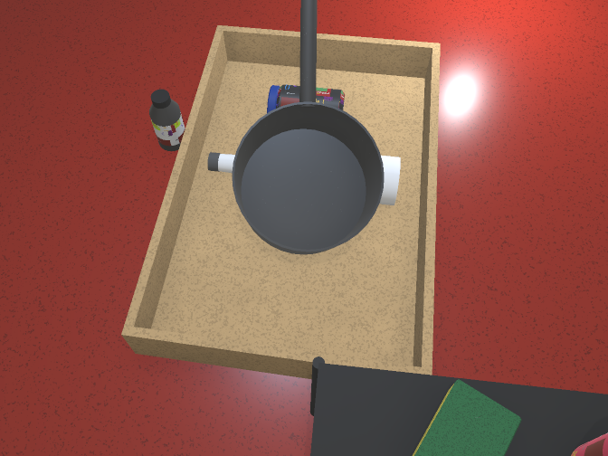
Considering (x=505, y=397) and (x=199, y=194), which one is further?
(x=199, y=194)

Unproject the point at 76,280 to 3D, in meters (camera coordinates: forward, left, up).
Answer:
(0.873, 0.347, -0.081)

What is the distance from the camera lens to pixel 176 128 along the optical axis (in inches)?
37.88

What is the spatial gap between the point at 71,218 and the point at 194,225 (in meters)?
0.20

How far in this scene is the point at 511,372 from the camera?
0.81 metres

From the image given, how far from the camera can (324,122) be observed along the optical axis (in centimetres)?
84.0

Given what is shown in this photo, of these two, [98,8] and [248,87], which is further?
[98,8]

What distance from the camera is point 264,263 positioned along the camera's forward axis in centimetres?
88.6

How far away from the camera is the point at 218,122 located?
103.1 centimetres

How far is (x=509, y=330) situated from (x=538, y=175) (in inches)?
11.26

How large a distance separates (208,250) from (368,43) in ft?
1.53

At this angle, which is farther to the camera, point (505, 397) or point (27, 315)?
point (27, 315)

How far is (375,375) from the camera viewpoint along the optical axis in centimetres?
59.3

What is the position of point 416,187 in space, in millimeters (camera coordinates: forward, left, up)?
(959, -184, 66)

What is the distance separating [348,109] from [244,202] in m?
0.30

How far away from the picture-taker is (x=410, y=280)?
873 millimetres

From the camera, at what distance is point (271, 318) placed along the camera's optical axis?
2.756ft

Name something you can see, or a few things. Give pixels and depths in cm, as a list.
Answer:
- pot (308, 166): 87.8 cm
- bottle (166, 120): 93.6 cm
